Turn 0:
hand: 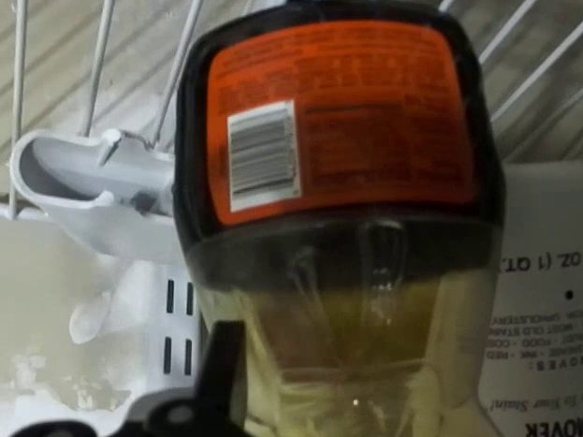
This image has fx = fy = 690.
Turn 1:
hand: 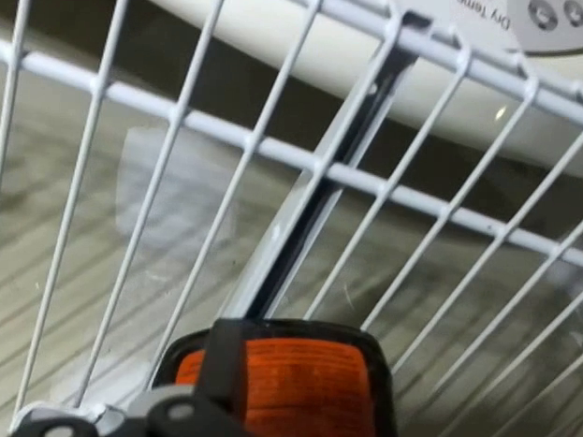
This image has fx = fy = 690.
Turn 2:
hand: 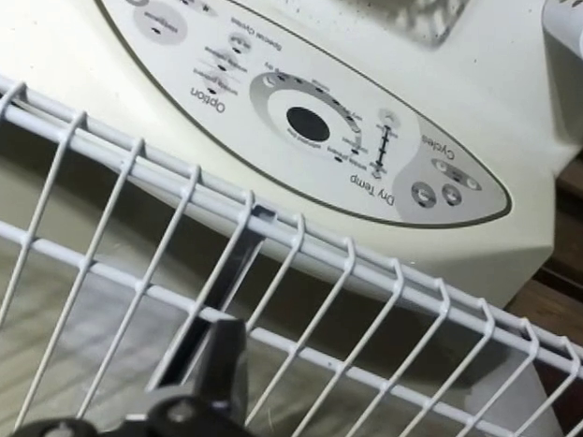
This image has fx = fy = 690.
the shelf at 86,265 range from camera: 29.3 cm
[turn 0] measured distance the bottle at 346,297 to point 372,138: 4.4 cm
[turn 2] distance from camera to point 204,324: 31.8 cm
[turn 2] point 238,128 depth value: 45.6 cm
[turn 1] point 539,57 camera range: 40.7 cm
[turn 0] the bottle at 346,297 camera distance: 17.8 cm
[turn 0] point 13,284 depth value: 34.1 cm
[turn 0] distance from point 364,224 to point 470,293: 3.8 cm
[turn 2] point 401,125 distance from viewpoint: 53.0 cm
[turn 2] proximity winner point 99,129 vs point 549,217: point 99,129
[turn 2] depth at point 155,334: 68.4 cm
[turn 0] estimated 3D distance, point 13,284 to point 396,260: 23.3 cm
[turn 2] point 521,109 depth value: 57.7 cm
